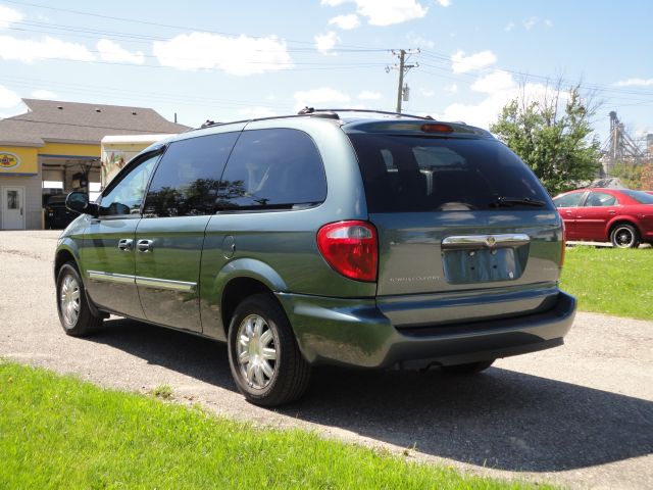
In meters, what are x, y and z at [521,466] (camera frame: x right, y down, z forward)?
(1.03, 1.16, 3.81)

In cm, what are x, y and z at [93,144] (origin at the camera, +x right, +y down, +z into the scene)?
(-1338, -577, 4153)

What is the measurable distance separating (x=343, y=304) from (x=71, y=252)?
403cm

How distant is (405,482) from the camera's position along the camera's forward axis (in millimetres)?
3371

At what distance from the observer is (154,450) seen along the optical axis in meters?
3.75

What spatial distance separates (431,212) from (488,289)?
0.63m

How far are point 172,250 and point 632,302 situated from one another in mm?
6608

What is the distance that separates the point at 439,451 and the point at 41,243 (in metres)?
21.7

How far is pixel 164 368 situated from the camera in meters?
6.07

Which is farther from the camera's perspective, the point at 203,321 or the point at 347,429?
the point at 203,321

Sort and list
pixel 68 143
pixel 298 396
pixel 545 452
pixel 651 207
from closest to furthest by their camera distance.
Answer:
pixel 545 452, pixel 298 396, pixel 651 207, pixel 68 143

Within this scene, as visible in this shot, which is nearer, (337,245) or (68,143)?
(337,245)

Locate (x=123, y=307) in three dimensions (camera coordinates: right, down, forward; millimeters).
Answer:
(-1785, 553, 6379)

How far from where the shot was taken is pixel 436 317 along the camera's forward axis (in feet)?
14.1

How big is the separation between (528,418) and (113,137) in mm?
18677

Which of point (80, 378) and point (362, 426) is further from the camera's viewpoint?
point (80, 378)

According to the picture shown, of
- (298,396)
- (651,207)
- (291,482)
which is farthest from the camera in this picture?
(651,207)

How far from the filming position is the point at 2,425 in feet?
13.3

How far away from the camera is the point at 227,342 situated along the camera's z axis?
5148mm

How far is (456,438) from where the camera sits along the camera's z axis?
4270 millimetres

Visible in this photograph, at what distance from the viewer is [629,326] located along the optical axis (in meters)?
8.17

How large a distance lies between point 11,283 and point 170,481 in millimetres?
9488

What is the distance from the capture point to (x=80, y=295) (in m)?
7.19
